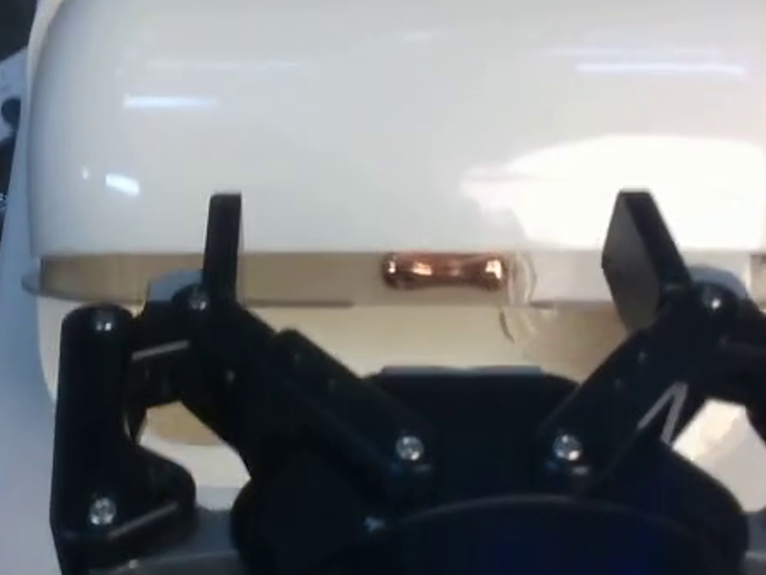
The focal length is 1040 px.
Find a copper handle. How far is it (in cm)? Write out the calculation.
Location: (447, 271)
Edge pixels: (382, 272), (508, 272)
Apparent size = 508 - 382 = 126 px
Actual size ≈ 4.3 cm
Depth = focal length × actual size / apparent size = 1040 × 4.3 / 126 = 35.5 cm
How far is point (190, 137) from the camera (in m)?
0.361
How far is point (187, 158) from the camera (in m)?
0.361
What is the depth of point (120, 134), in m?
0.366
